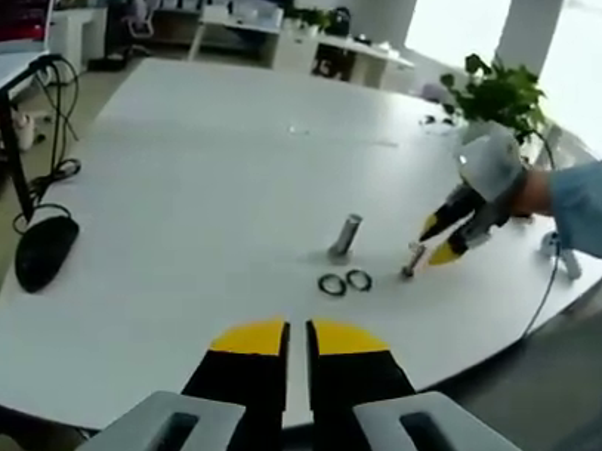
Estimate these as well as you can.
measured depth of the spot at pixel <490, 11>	2259 mm.
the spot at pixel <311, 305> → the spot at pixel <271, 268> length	67 mm.
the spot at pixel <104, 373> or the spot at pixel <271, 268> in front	The spot at pixel <104, 373>.
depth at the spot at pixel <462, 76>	2824 mm.
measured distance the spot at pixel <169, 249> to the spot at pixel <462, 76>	3538 mm.
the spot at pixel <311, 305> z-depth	344 mm.
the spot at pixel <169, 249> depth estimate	352 mm.
